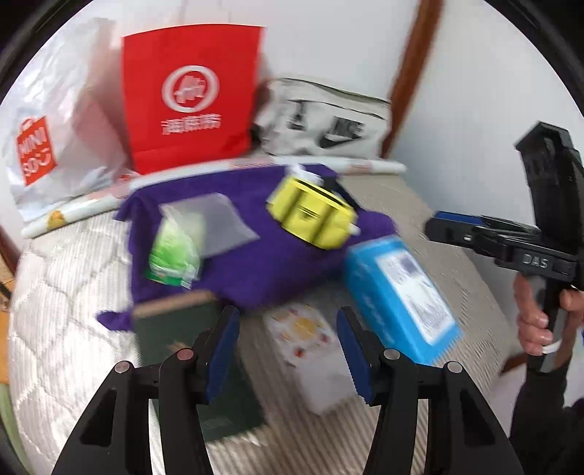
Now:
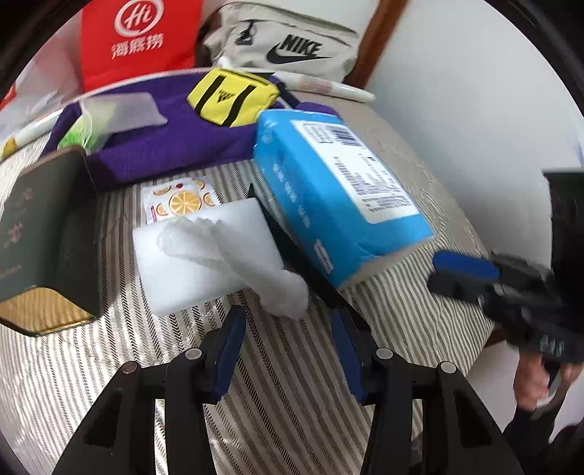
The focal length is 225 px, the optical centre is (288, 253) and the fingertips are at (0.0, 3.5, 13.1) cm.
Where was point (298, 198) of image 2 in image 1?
[384, 323]
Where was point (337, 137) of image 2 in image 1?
[406, 270]
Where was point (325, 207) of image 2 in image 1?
[405, 337]
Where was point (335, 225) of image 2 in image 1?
[410, 346]
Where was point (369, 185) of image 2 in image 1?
[428, 313]
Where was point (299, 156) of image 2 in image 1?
[384, 296]
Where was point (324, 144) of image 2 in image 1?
[400, 284]
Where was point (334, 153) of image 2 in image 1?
[406, 290]
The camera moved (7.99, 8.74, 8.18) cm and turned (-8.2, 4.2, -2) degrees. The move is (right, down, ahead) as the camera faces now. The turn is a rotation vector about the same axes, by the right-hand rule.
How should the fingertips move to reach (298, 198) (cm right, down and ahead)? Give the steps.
Match in image 1: (384, 323)
Lens distortion: too large to triangulate
Depth ≈ 15.4 cm
Right of the camera = (x − centre x) × depth / focal length = (298 − 288) × 15.4 / 225 = 0.7 cm
Down from the camera = (y − centre y) × depth / focal length = (198 − 253) × 15.4 / 225 = -3.8 cm
Offset = (right, down, depth) − fingertips = (0.7, -3.8, 15.4) − (0.0, 3.5, 13.1) = (0.7, -7.3, 2.3) cm
Would closing now pinch that exact spot? no
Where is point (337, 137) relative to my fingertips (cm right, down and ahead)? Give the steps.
Match in image 1: (406, 270)
Lens distortion: too large to triangulate
Depth ≈ 16.8 cm
Right of the camera ≈ 4.1 cm
Down from the camera ≈ -9.8 cm
Offset = (right, down, depth) − fingertips = (4.1, -9.8, 16.8) − (0.0, 3.5, 13.1) = (4.1, -13.3, 3.7) cm
Would closing now pinch that exact spot? no
